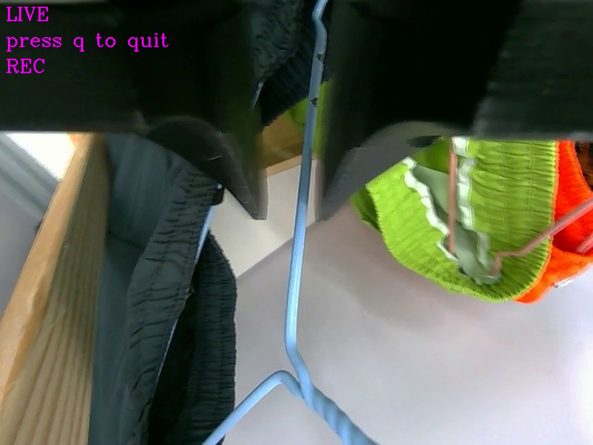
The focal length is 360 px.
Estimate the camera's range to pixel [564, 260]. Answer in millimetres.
It's about 270 millimeters away.
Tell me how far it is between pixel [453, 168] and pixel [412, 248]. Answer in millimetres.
Roughly 77 millimeters in a straight line.
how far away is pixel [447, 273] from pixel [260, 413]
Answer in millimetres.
My estimate is 326 millimeters.
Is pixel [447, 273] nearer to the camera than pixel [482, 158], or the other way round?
That would be pixel [482, 158].
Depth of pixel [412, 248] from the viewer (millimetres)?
The camera is 325 millimeters from pixel [412, 248].
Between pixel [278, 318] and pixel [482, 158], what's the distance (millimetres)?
The distance is about 390 millimeters.
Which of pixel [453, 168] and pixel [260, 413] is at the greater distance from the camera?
Pixel [260, 413] is further away.
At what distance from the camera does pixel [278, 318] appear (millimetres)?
Around 567 millimeters.
